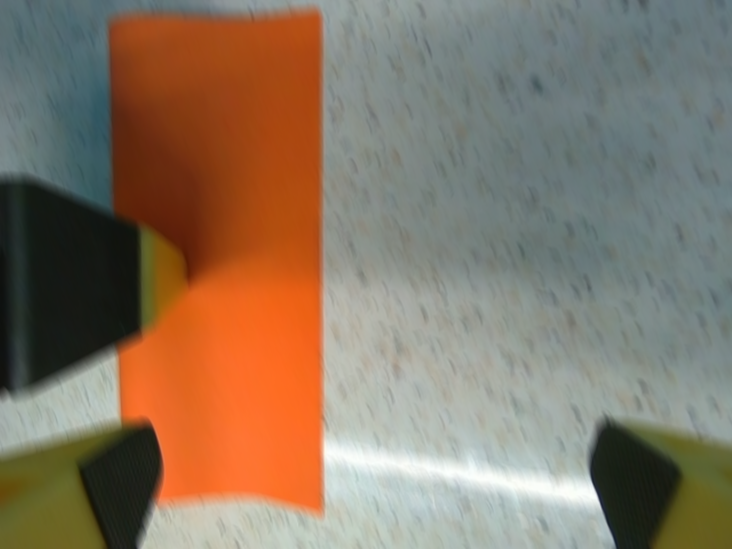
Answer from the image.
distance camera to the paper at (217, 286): 19.2 cm.
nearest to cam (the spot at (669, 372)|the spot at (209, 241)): The spot at (669, 372).
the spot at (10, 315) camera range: 12.0 cm.
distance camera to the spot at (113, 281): 13.9 cm.
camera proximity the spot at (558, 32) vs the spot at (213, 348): The spot at (558, 32).
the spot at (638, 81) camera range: 13.2 cm.
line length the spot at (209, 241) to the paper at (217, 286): 2.0 cm.
